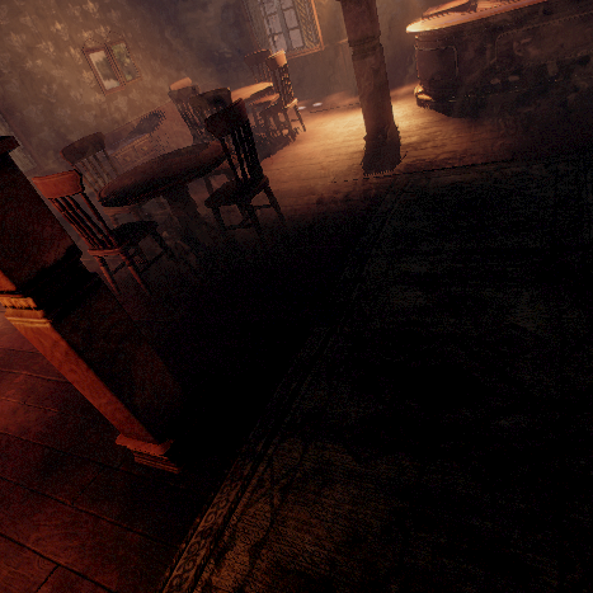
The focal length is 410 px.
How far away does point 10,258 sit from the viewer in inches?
61.1

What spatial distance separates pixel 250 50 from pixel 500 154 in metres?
7.30

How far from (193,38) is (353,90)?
3648 millimetres

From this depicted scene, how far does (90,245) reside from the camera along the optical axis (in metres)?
3.92

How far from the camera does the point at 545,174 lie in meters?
3.43

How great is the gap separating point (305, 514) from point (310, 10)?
365 inches

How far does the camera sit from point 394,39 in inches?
316

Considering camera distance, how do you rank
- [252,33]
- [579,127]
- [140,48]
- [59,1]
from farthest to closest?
[252,33], [140,48], [59,1], [579,127]

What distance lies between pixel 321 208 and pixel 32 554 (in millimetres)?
3600

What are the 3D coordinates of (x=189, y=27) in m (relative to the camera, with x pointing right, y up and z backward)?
(-2.19, 5.65, -9.25)

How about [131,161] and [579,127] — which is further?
[131,161]

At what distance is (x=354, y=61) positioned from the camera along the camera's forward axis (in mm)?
4804

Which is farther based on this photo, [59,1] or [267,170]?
[59,1]

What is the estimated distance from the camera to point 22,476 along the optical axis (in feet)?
8.37

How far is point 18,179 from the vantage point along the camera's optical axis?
1580 mm

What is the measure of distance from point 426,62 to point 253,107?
322cm

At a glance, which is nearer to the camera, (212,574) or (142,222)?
(212,574)

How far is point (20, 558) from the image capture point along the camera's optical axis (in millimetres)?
2082

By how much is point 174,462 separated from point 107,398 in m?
0.52

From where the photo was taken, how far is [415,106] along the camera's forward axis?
6432mm

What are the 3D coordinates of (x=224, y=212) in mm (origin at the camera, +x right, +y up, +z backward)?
(-864, 1017, -5216)

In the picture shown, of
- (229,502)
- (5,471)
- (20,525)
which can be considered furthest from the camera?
(5,471)

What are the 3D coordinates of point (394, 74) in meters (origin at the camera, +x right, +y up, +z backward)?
(2.02, 4.43, -8.37)
